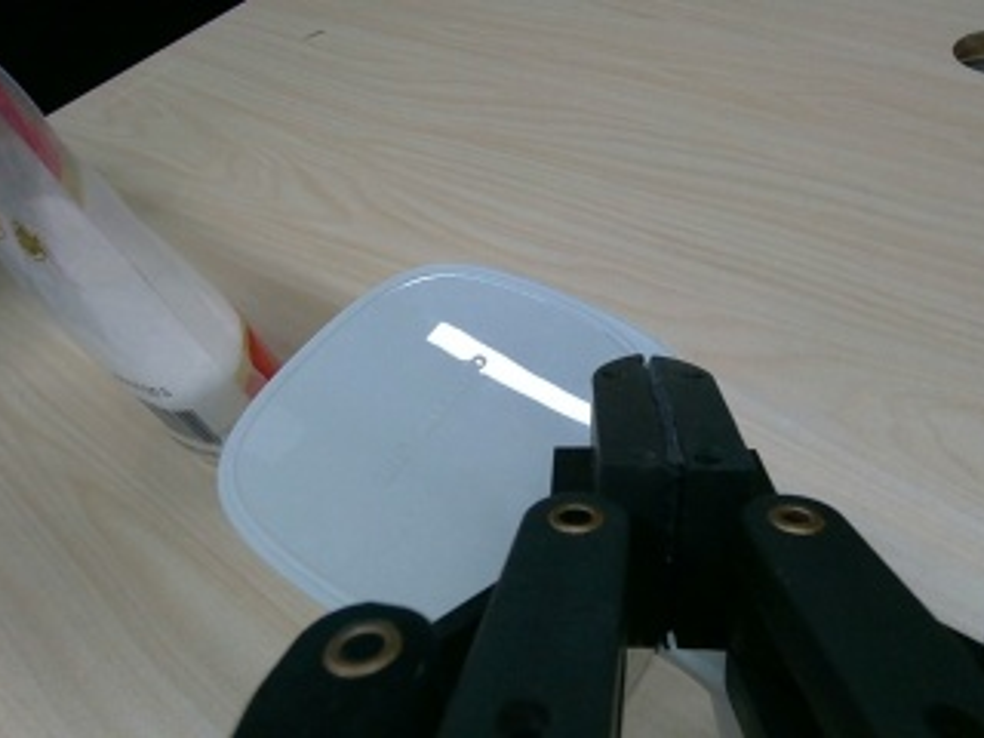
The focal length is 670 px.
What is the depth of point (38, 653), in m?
0.228
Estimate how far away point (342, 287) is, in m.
0.322
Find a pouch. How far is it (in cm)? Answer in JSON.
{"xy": [90, 290], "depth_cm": 17.8}
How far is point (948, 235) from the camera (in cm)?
29.6
